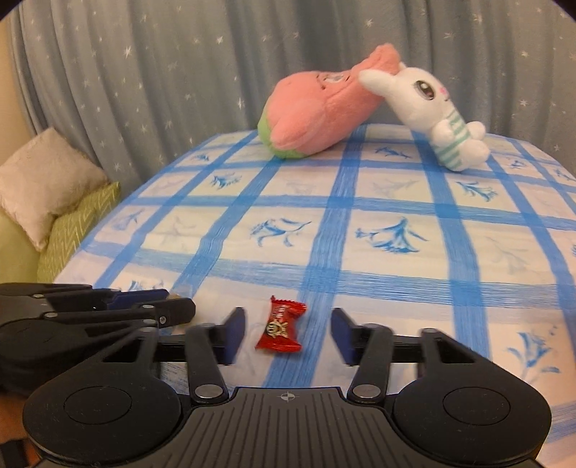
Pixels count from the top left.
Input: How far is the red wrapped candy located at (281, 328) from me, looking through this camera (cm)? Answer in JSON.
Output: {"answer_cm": 16.5}
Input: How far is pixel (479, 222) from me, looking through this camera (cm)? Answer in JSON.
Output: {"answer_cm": 22.3}
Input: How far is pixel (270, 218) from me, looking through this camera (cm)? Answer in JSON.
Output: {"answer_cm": 28.4}
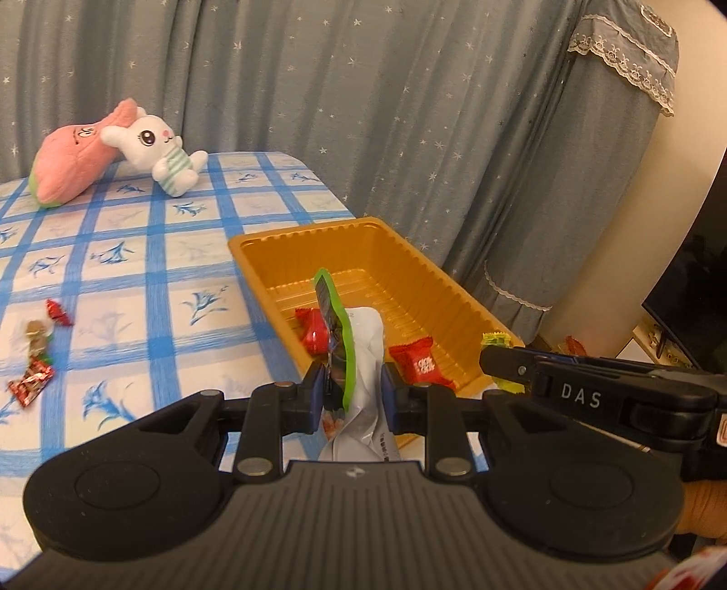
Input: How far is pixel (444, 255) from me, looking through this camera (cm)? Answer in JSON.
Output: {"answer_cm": 127.2}
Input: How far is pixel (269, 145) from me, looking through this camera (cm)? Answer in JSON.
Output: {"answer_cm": 81.2}
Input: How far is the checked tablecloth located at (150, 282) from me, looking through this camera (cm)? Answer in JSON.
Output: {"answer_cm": 35.2}
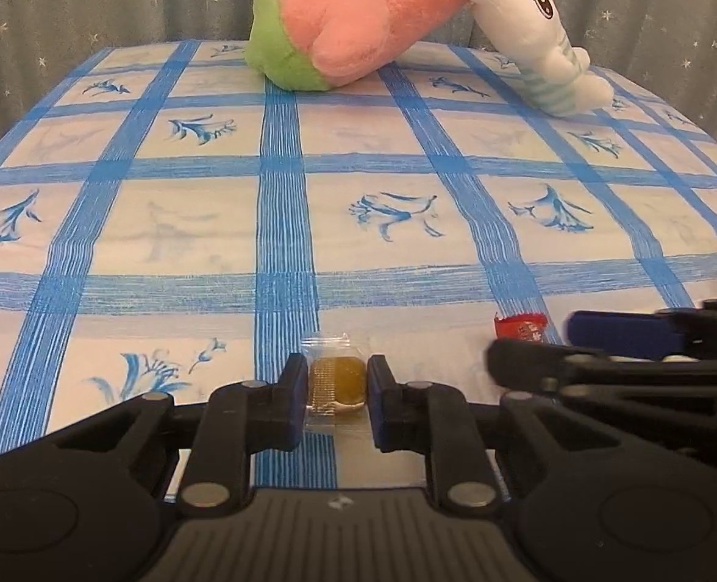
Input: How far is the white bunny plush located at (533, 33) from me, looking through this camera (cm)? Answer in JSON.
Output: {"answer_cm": 31.4}
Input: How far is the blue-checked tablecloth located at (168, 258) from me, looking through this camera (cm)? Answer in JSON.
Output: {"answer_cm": 21.6}
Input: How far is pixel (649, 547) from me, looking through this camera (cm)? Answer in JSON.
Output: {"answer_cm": 4.5}
